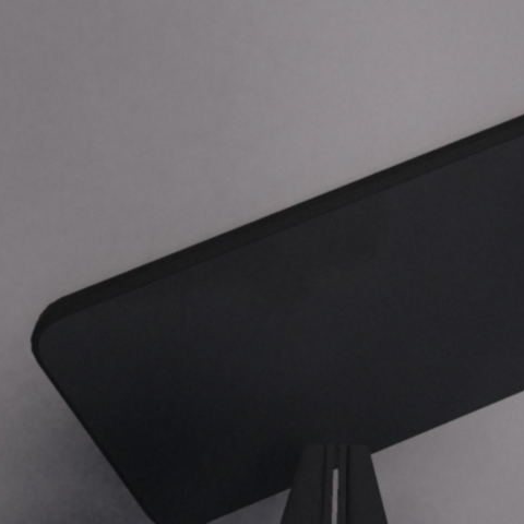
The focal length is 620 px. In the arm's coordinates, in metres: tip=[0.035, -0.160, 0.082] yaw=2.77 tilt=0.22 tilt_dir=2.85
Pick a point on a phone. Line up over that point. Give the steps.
Phone: pixel (372, 307)
Where the gripper would land: (308, 357)
Gap right in the image ≈ 0.016 m
Gap up in the image ≈ 0.012 m
Image right, in the arm's axes = (cos(yaw), sin(yaw)) = (cos(2.77), sin(2.77)) = (-0.932, 0.363)
Image up, in the arm's axes = (-sin(yaw), cos(yaw)) = (-0.363, -0.932)
Move = gap right × image right + gap up × image up = 0.016 × (-0.932, 0.363) + 0.012 × (-0.363, -0.932) = (-0.019, -0.005) m
New position = tip + move = (0.035, -0.160) + (-0.019, -0.005) = (0.016, -0.165) m
Length of the move = √((-0.019)² + (-0.005)²) = 0.01965 m
Lined up already (within 0.02 m)? 0.01965 < 0.02, so yes
